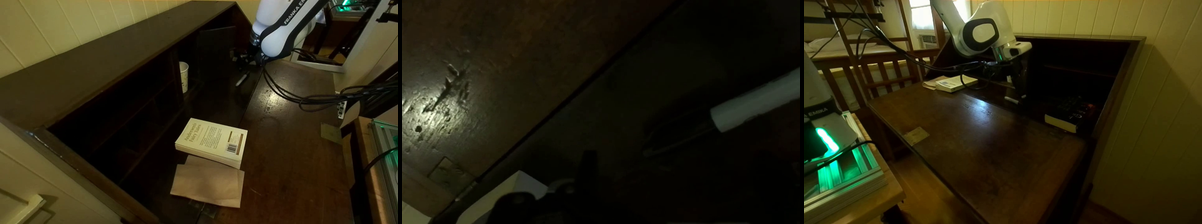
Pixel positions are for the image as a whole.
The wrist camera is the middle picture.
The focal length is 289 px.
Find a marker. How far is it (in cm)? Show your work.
Position in the image: (790, 85)
Edge pixels: (755, 88), (765, 112)
Span in the image = sqrt((765 - 755)^2 + (112 - 88)^2) = 26 px
Real span: about 1.4 cm
Depth = focal length * real span / span in the image = 289 * 1.4 / 26 = 15.6 cm
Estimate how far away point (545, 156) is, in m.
0.225
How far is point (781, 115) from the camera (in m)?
0.179
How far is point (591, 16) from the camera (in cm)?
15.1
